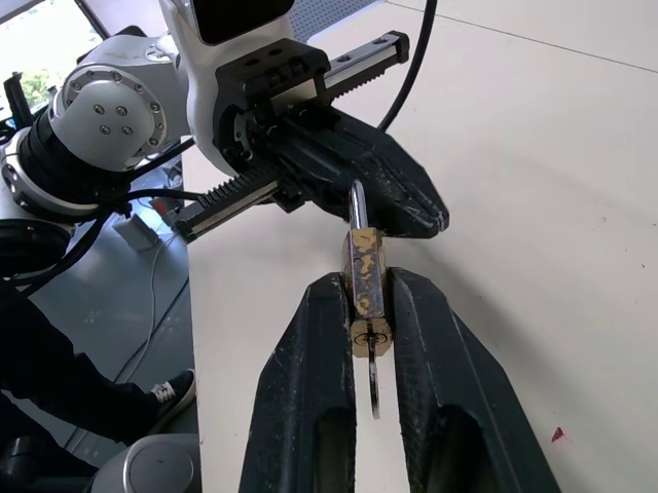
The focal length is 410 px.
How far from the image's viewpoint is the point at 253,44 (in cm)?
15.5

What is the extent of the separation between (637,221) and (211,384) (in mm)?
257

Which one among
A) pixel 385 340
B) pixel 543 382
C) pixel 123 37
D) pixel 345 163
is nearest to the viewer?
pixel 385 340

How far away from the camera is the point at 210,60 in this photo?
5.97 inches

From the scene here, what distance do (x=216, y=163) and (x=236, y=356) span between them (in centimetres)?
13.3

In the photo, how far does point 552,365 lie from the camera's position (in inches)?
7.05

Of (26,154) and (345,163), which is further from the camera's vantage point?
(26,154)

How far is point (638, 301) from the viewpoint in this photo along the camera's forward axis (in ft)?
0.600

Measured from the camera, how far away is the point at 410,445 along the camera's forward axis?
0.229ft

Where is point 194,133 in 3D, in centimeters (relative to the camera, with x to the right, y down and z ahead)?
(-5.2, -4.6, 16.5)

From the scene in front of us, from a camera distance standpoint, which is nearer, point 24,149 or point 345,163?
point 345,163

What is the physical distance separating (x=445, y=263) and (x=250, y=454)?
20.0 centimetres

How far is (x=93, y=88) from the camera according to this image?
7.99 inches

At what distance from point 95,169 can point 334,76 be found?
0.166 m

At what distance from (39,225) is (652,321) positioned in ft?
1.108

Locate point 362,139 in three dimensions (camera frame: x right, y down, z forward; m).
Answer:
(0.013, -0.037, 0.140)

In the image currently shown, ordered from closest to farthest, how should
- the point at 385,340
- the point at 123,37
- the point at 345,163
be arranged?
1. the point at 385,340
2. the point at 345,163
3. the point at 123,37

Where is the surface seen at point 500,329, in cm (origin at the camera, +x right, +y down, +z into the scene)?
(8.8, 4.1, 20.0)

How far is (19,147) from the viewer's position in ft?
0.774

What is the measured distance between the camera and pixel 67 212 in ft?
0.830

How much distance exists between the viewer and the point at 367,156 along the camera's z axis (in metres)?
0.132

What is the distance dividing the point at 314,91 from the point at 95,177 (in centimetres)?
16.3

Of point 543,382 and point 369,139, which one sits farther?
point 543,382
